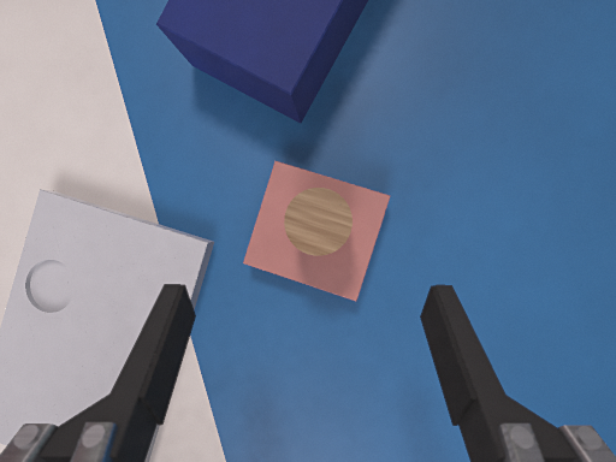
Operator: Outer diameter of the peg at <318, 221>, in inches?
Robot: approx. 1.3 inches
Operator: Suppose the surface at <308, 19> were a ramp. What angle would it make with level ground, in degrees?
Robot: approx. 0 deg
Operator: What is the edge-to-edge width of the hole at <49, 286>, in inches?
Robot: approx. 1.3 inches
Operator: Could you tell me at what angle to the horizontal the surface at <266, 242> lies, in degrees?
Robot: approx. 0 deg
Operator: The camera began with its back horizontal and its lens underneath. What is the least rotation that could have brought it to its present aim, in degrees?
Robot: approx. 5 deg
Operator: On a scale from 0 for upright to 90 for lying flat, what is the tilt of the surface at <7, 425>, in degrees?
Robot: approx. 90 deg
